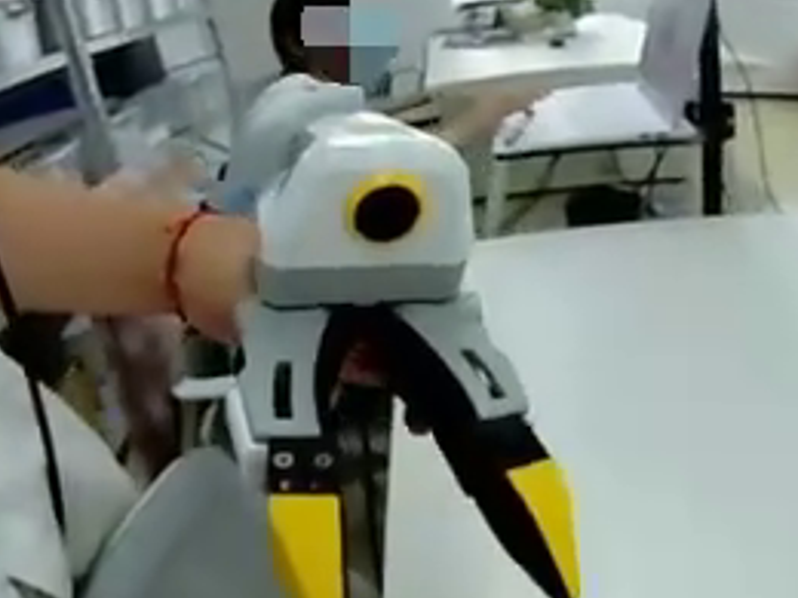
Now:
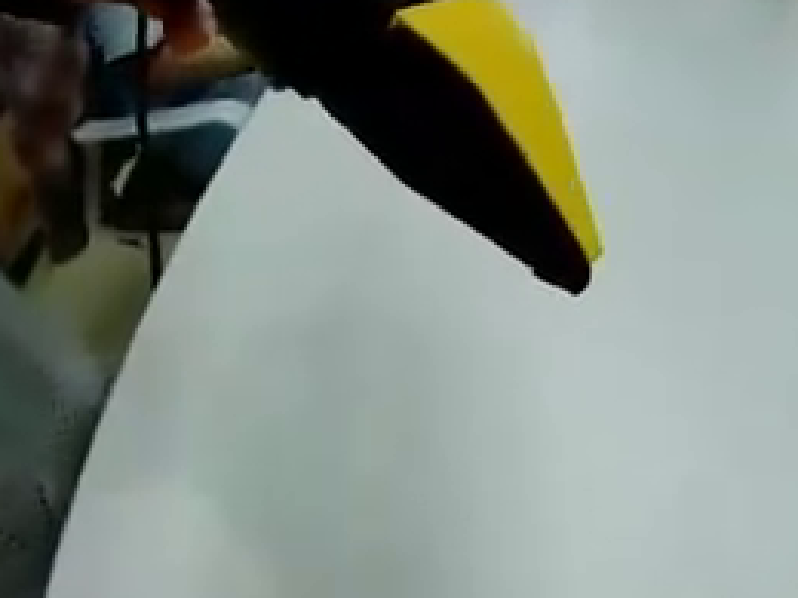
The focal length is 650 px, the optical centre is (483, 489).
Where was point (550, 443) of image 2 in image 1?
[626, 595]
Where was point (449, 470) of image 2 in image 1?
out of view
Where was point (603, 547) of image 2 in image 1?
out of view
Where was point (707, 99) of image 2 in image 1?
[674, 357]
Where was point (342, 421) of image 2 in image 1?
out of view
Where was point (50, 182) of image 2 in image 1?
[151, 438]
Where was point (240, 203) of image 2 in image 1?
[415, 485]
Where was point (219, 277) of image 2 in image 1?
[423, 534]
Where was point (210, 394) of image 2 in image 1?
out of view
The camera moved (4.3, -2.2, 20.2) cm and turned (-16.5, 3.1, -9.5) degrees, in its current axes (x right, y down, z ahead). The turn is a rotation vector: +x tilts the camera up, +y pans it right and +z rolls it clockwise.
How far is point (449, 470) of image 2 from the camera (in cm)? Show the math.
In image 1: out of view, so can't triangulate
Estimated depth ≈ 18.5 cm
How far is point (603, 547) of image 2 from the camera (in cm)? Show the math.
In image 1: out of view, so can't triangulate
Estimated depth ≈ 17.4 cm
